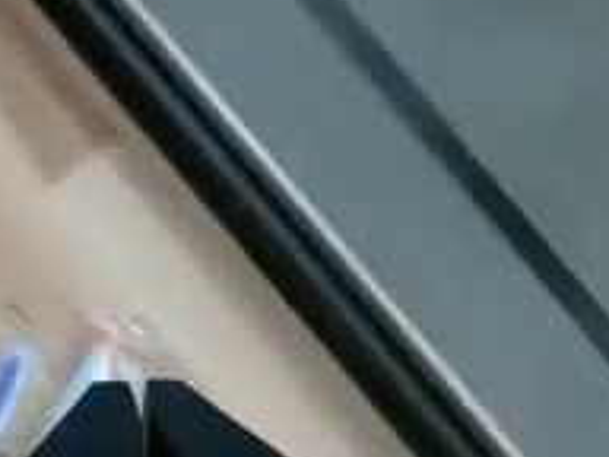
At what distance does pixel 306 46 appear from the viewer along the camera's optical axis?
1.755 meters

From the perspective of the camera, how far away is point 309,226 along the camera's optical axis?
0.404 meters

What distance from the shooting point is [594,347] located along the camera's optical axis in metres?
1.881

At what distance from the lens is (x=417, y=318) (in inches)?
65.66

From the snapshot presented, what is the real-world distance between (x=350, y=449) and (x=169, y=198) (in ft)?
0.379

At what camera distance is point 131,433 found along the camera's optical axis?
3.54 inches

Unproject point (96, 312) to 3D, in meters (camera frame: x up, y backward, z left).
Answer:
(-0.029, -0.354, 0.072)

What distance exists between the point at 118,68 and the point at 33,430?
14.2 centimetres

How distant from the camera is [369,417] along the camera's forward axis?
409 millimetres

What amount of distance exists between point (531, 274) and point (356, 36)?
0.495m

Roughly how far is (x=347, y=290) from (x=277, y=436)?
0.205 ft

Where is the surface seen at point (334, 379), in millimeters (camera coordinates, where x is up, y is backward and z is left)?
(-57, -405, -10)

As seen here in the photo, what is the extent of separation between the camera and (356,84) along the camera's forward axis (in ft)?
5.860

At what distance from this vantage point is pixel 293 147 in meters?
1.653

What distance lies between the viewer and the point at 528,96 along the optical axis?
6.663ft

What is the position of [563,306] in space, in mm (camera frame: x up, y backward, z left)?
(-132, -1872, -417)

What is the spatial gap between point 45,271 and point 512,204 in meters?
1.610

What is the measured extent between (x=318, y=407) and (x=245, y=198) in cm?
8.3
